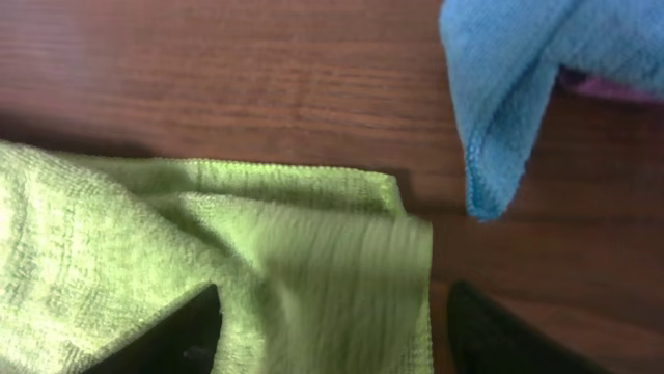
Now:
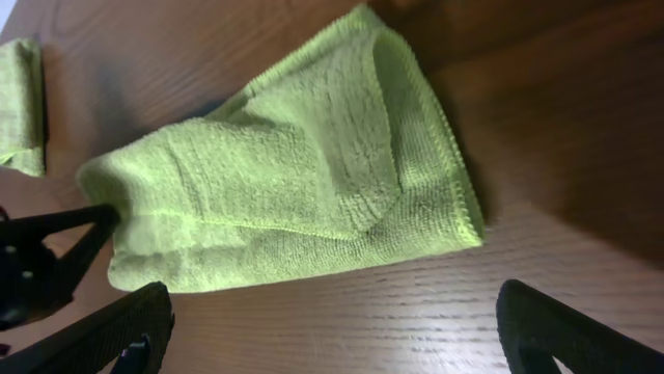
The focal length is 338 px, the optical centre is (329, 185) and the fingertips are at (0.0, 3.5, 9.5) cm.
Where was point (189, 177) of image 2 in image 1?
[34, 241]
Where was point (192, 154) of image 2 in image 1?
[64, 215]
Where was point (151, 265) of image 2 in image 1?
out of view
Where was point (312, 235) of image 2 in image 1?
out of view
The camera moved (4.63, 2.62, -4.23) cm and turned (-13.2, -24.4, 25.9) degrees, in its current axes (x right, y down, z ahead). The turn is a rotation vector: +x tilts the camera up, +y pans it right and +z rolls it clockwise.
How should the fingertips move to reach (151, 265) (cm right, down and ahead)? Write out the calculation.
In image 1: out of view, so can't triangulate
Estimated depth ~ 25.4 cm
Right of the camera = (x - centre x) * depth / focal length = (151 - 329) * 25.4 / 338 = -13.4 cm
Down from the camera = (y - centre y) * depth / focal length = (265 - 185) * 25.4 / 338 = 6.0 cm
Offset = (right, down, depth) - fingertips = (-13.4, 6.0, 25.4) - (0.0, 3.5, 9.5) = (-13.4, 2.5, 15.9) cm
Would the fingertips close on that exact spot? no
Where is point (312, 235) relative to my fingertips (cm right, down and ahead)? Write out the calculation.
In image 1: out of view, so can't triangulate
Estimated depth ~ 16.4 cm
Right of the camera = (x - centre x) * depth / focal length = (312 - 329) * 16.4 / 338 = -0.8 cm
Down from the camera = (y - centre y) * depth / focal length = (235 - 185) * 16.4 / 338 = 2.4 cm
Offset = (right, down, depth) - fingertips = (-0.8, 2.4, 16.4) - (0.0, 3.5, 9.5) = (-0.8, -1.1, 6.9) cm
Would the fingertips close on that exact spot? no
